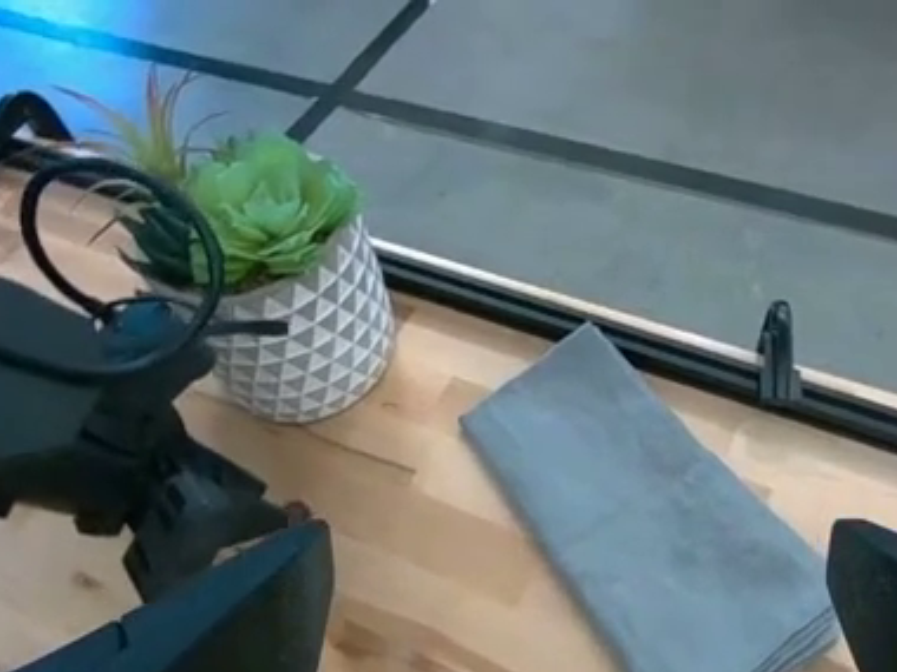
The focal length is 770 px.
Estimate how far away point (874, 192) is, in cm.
179.8
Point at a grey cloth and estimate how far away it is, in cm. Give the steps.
Position in the image: (688, 569)
Endpoints: (568, 589), (727, 470)
Size in pixels = sqrt((727 - 568)^2 + (589 - 470)^2) = 199 px
Real size: about 12.0 cm
Depth = focal length * real size / size in pixels = 770 * 12.0 / 199 = 46.4 cm
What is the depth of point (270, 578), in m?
0.084
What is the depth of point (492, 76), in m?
2.135
